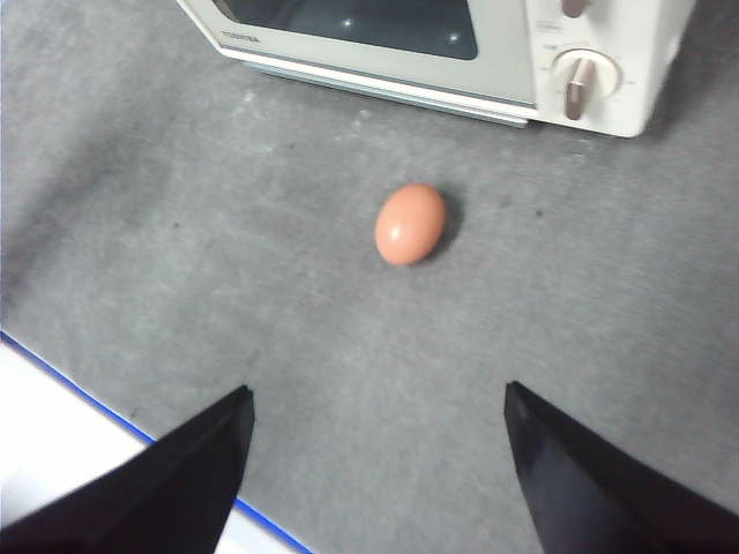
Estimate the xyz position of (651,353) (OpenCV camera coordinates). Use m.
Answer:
(0.156, 0.045, 0.300)

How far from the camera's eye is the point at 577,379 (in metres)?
0.308

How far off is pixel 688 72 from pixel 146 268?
1.446 ft

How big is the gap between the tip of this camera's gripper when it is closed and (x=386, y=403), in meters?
0.224

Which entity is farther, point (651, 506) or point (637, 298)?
point (637, 298)

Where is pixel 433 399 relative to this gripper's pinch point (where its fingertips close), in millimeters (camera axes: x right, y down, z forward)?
(34, 50, 208)

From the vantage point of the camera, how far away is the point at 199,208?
0.454m

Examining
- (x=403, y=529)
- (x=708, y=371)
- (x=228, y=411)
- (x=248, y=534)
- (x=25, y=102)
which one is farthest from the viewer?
(x=25, y=102)

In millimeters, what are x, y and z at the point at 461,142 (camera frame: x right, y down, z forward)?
(62, -100, 393)

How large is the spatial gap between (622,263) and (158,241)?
1.205 feet

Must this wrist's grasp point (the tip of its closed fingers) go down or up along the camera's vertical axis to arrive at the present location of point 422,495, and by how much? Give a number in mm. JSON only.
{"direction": "down", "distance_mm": 103}

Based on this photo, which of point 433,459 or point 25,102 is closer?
point 433,459

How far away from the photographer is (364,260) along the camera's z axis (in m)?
0.384

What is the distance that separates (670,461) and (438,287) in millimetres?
166

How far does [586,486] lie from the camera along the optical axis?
8.3 centimetres

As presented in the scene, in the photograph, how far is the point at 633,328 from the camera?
12.11 inches

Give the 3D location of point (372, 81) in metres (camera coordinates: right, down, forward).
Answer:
(-0.005, -0.150, 0.403)

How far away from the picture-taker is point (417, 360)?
0.344 m

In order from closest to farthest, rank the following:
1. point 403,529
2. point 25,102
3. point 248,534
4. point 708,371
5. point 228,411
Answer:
point 228,411
point 708,371
point 403,529
point 248,534
point 25,102

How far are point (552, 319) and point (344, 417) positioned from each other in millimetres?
149

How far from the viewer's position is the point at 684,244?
12.43 inches

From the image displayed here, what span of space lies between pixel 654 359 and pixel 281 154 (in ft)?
1.054

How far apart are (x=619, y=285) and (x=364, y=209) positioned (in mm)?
186

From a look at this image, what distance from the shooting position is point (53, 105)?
1.897ft

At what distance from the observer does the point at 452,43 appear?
32.7cm

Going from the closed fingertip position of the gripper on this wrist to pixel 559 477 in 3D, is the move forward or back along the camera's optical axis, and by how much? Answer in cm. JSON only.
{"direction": "back", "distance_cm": 3.1}

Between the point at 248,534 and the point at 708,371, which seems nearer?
the point at 708,371
